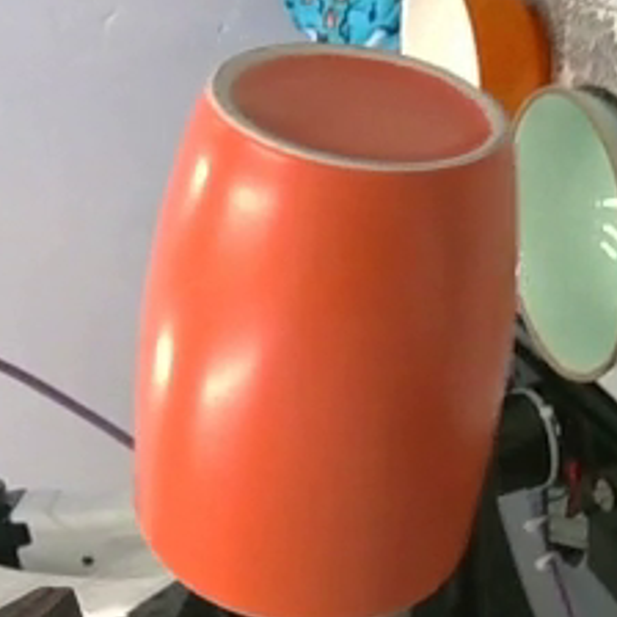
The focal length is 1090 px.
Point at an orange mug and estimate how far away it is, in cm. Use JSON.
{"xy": [329, 301], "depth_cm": 19.0}
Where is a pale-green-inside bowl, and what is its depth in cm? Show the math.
Location: (599, 252)
Edge pixels: (590, 91), (596, 375)
Size in pixels = √((596 - 590)² + (375 - 91)²) = 284 px
True size ≈ 11.3 cm
Distance = focal length · true size / size in pixels = 1090 · 11.3 / 284 = 43.4 cm
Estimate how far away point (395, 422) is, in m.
0.206
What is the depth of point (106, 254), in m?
0.860
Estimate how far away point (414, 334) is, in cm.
19.7
